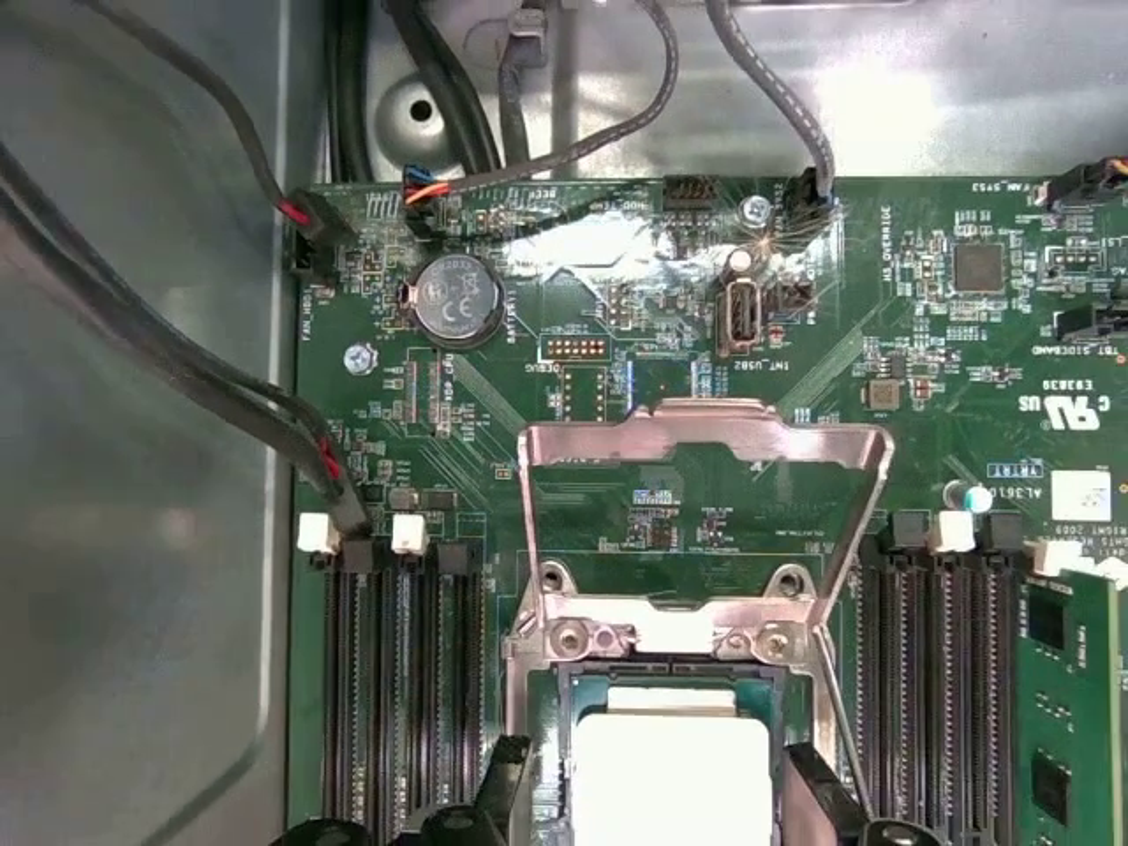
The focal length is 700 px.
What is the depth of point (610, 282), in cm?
16.8
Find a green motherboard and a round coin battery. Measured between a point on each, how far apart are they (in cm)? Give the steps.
Green motherboard: at (531, 353), depth ≈ 16.8 cm
Round coin battery: at (459, 295), depth ≈ 16.3 cm
Difference in the image plane ≈ 2.1 cm
Depth difference = 16.8 − 16.3 = 0.5 cm
Total distance = √(difference in the image plane² + depth difference²) = √(2.1² + 0.5²) = 2.2 cm
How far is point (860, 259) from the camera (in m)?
0.165
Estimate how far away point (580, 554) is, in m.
0.165
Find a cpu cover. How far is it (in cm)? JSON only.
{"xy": [705, 434], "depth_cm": 11.2}
